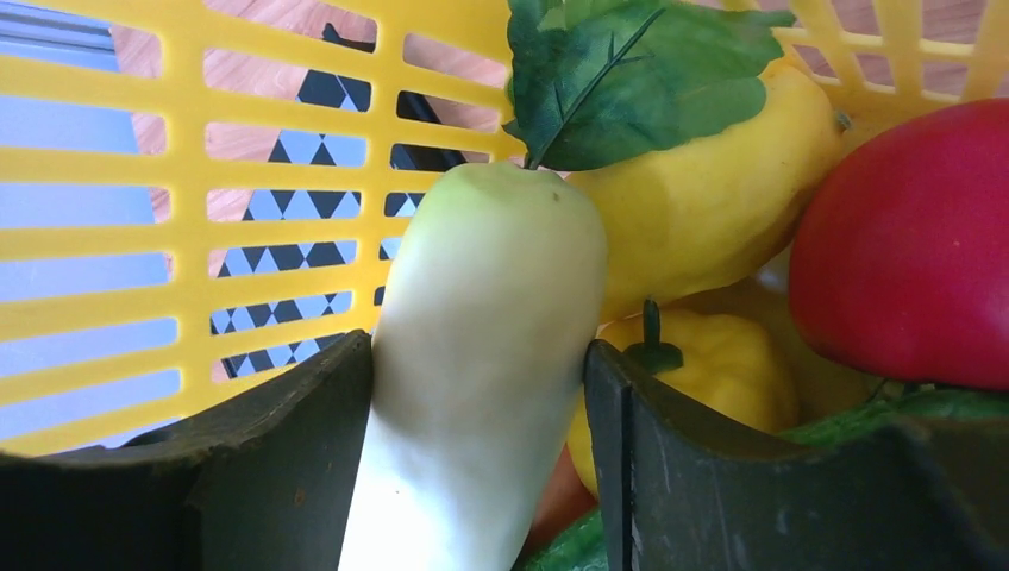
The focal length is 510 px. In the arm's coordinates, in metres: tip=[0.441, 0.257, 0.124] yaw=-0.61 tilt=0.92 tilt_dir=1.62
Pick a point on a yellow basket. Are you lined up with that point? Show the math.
Yellow basket: at (190, 26)
Spot straight below the gripper: (478, 344)
Error right in the image ≈ -0.021 m
Error up in the image ≈ 0.078 m
Image right, in the arm's axes = (cos(yaw), sin(yaw)) = (cos(-0.61), sin(-0.61)) = (0.820, -0.573)
Image up, in the arm's axes = (-sin(yaw), cos(yaw)) = (0.573, 0.820)
Move = error right × image right + error up × image up = -0.021 × (0.820, -0.573) + 0.078 × (0.573, 0.820) = (0.027, 0.076) m
Goal = tip + move = (0.441, 0.257) + (0.027, 0.076) = (0.468, 0.333) m
Distance to move = √(0.027² + 0.076²) = 0.081 m
Lined up (within 0.02 m)? 0.081 ≥ 0.02, so no
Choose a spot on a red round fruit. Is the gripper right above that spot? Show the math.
Red round fruit: at (898, 267)
Spot straight below the gripper: (478, 344)
Error right in the image ≈ 0.093 m
Error up in the image ≈ 0.027 m
Image right, in the arm's axes = (cos(yaw), sin(yaw)) = (cos(-0.61), sin(-0.61)) = (0.820, -0.573)
Image up, in the arm's axes = (-sin(yaw), cos(yaw)) = (0.573, 0.820)
Move = error right × image right + error up × image up = 0.093 × (0.820, -0.573) + 0.027 × (0.573, 0.820) = (0.092, -0.031) m
Goal = tip + move = (0.441, 0.257) + (0.092, -0.031) = (0.533, 0.226) m
Distance to move = √(0.092² + (-0.031)²) = 0.097 m
Lined up (within 0.02 m)? 0.097 ≥ 0.02, so no
